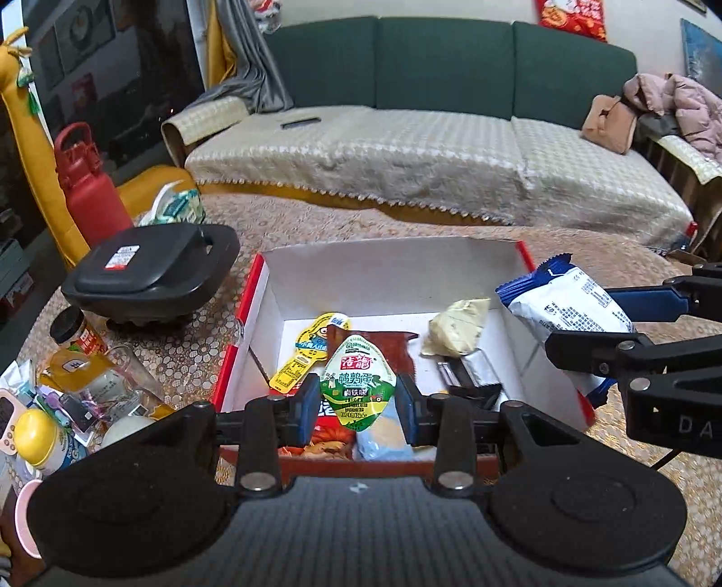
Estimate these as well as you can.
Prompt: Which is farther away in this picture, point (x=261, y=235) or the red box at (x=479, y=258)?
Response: Point (x=261, y=235) is the farther one.

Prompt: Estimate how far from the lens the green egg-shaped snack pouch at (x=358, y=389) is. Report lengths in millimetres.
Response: Depth: 145 mm.

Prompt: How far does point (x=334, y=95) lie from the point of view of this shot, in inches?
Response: Estimated at 55.2 in.

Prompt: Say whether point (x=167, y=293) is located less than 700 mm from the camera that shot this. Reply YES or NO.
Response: YES.

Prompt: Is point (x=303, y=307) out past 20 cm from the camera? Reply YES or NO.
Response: YES.

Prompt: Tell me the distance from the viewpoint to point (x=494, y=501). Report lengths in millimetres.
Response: Depth: 50 mm.

